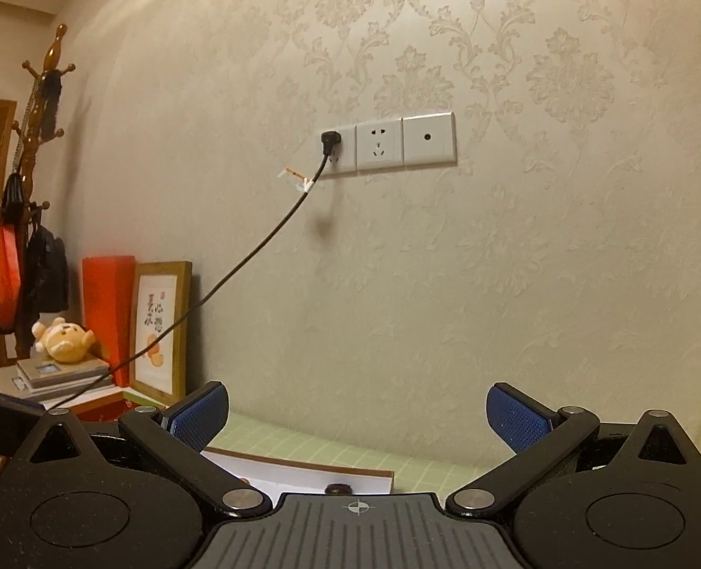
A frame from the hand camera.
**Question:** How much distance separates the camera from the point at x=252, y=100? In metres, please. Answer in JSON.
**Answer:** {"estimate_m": 0.786}

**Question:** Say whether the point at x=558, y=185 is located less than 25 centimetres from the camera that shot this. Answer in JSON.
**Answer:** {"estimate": false}

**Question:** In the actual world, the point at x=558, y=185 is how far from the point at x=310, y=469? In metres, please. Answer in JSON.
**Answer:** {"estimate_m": 0.556}

